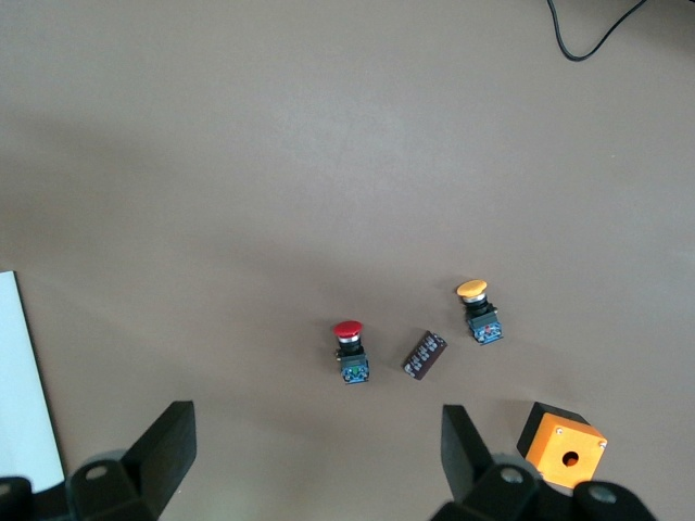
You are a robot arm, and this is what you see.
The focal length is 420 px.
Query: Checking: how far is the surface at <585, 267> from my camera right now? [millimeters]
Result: 554 millimeters, roughly.
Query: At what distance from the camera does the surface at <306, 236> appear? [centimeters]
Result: Roughly 55.4 centimeters from the viewpoint.
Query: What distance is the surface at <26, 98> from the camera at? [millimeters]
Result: I'd estimate 532 millimeters.
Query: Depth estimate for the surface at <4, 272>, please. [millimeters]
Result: About 552 millimeters.
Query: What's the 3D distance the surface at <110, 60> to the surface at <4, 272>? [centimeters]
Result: About 31.2 centimeters, straight-line.
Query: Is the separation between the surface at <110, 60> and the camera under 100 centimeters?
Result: yes
